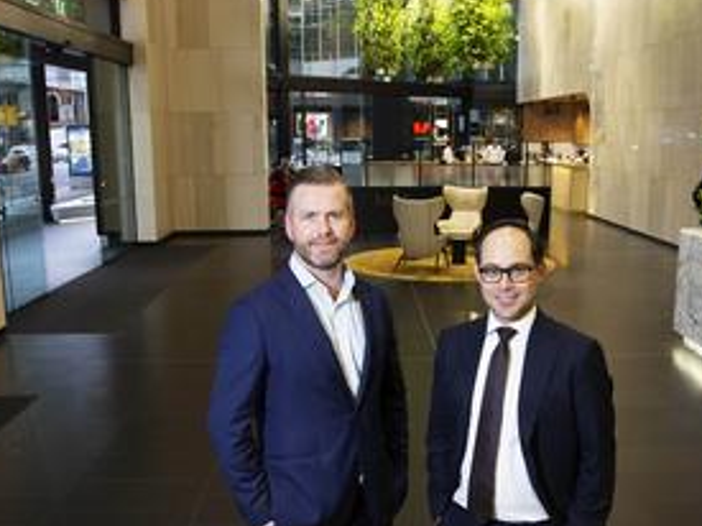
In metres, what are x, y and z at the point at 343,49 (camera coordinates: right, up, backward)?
(-0.18, 6.61, -20.29)

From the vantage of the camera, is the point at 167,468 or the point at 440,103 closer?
the point at 167,468

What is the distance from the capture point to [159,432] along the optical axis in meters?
4.56

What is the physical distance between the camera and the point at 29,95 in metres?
8.02

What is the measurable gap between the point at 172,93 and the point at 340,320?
1098 centimetres

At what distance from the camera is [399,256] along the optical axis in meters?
10.0

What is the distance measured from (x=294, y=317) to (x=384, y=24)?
1521 centimetres

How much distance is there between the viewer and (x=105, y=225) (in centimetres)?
1068

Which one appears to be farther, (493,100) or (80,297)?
(493,100)

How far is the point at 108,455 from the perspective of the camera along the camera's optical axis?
4.29 meters

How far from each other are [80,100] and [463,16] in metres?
8.92

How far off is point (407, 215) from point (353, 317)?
746 centimetres

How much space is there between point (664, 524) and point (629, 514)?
17 centimetres

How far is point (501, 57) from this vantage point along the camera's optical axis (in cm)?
1596

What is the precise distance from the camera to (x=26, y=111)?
7.88 m

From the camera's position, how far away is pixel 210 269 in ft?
31.5

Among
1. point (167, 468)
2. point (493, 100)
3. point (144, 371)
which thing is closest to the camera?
point (167, 468)

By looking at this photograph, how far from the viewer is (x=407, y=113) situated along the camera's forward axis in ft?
72.6

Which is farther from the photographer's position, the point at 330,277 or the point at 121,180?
the point at 121,180

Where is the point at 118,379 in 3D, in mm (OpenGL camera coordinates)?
(-1803, -885, -5509)

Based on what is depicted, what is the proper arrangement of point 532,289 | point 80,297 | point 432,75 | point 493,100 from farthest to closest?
point 493,100 > point 432,75 > point 80,297 > point 532,289

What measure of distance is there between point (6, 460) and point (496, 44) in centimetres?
1395

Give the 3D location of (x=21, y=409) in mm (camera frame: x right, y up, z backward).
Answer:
(-2303, -1008, -5005)
